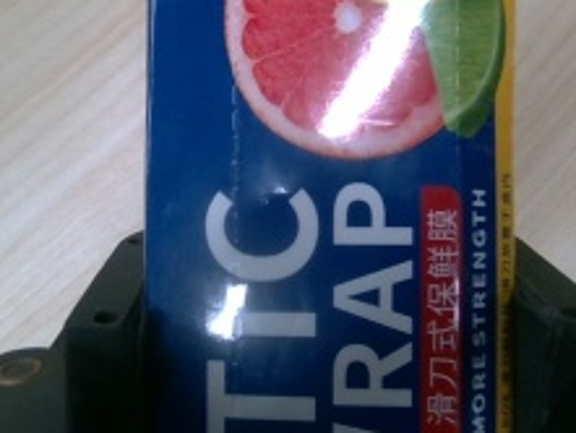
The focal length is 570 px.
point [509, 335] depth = 7.7 centimeters
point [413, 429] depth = 7.3 centimeters
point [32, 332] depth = 16.2 centimeters
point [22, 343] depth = 16.2 centimeters
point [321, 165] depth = 7.4 centimeters
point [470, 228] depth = 7.5 centimeters
